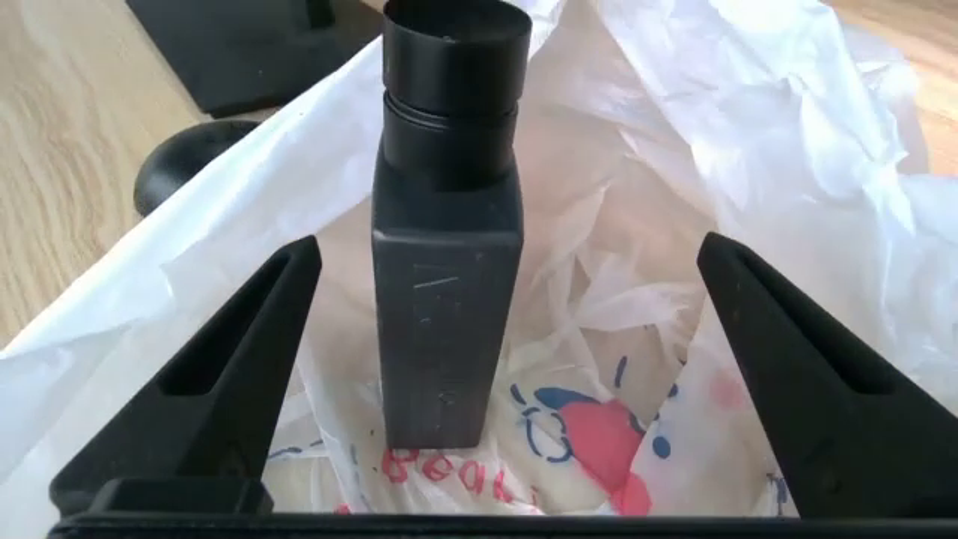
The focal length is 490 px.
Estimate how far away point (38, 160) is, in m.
0.28
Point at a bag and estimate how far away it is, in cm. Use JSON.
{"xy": [716, 117], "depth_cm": 15.9}
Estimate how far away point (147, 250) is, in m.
0.14
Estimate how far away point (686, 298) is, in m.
0.22
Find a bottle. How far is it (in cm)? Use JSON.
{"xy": [446, 196], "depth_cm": 10.6}
